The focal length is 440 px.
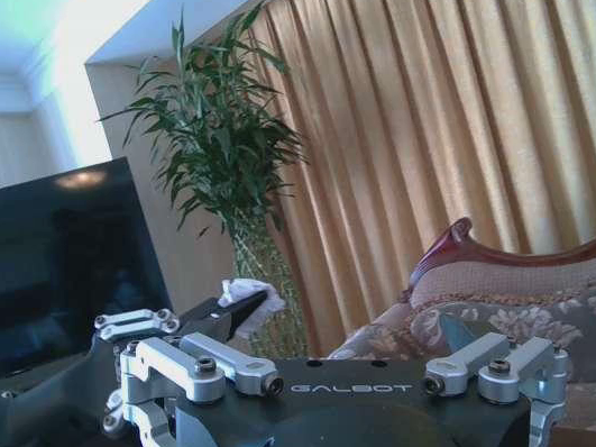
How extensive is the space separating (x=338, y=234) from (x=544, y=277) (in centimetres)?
134.7

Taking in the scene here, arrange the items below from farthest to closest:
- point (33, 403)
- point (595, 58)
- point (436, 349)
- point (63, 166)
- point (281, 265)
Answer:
point (63, 166) → point (281, 265) → point (595, 58) → point (436, 349) → point (33, 403)

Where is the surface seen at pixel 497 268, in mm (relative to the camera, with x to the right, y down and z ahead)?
(733, 167, 1578)

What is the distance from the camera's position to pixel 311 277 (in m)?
2.828

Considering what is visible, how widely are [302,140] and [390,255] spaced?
0.860 metres

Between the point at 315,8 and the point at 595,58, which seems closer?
the point at 595,58

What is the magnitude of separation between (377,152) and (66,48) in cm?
191.4

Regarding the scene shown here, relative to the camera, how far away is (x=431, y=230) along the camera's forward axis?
7.495 feet

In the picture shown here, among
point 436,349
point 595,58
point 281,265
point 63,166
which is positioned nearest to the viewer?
point 436,349

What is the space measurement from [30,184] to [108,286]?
2.095 feet

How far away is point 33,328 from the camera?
2245 mm

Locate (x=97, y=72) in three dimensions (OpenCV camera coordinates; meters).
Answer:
(-1.185, -0.893, 2.617)

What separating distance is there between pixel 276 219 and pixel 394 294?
2.680 ft

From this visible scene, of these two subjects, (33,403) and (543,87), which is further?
(543,87)

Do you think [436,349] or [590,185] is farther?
[590,185]

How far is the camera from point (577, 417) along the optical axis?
3.360 feet

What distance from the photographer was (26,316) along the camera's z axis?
2.237 meters

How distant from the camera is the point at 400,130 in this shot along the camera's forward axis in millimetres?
2292

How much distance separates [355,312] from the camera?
2.679 metres

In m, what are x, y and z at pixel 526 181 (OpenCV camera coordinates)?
(1.041, -0.192, 1.947)

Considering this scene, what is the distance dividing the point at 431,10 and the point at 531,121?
0.720 m

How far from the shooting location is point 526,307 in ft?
4.435

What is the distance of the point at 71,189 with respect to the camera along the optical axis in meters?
2.308
